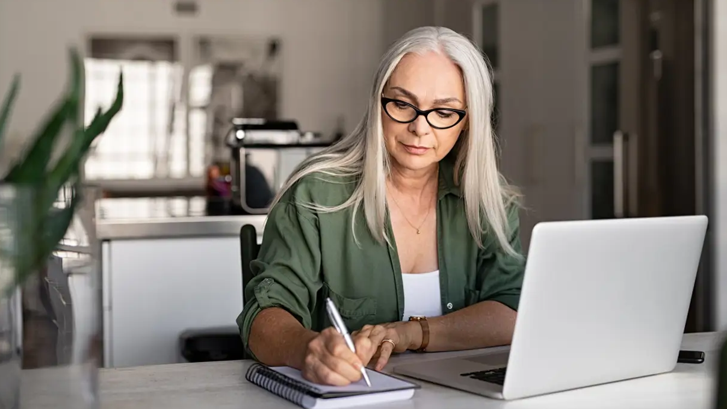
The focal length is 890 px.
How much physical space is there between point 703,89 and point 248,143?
168 cm

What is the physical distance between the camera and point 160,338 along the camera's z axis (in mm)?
2569

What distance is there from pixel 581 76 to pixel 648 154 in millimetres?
1005

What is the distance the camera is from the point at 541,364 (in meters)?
1.11

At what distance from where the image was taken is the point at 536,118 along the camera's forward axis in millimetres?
5067

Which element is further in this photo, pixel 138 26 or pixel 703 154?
pixel 138 26

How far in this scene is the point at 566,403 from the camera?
111cm

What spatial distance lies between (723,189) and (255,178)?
170 cm

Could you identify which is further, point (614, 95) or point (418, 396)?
point (614, 95)

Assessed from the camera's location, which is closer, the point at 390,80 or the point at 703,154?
the point at 390,80

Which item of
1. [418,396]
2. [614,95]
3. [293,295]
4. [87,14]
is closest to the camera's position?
[418,396]

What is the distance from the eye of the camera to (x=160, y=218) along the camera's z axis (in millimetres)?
2553

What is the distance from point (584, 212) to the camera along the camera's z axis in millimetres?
4494

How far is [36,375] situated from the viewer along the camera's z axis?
77cm

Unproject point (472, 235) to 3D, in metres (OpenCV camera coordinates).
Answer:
(0.22, 0.06, 1.78)

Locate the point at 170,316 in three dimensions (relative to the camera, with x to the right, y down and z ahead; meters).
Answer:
(-0.56, 0.32, 2.58)

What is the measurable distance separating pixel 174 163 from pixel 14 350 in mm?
6735

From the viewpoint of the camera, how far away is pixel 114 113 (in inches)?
30.4

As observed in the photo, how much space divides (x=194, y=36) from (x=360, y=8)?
150 cm

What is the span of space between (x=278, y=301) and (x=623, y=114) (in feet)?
9.11

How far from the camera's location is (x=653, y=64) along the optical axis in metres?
3.57

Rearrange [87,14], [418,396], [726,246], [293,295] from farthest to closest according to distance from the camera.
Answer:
[87,14], [726,246], [293,295], [418,396]

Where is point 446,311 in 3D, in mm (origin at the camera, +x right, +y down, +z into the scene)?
(162, 208, 1740)
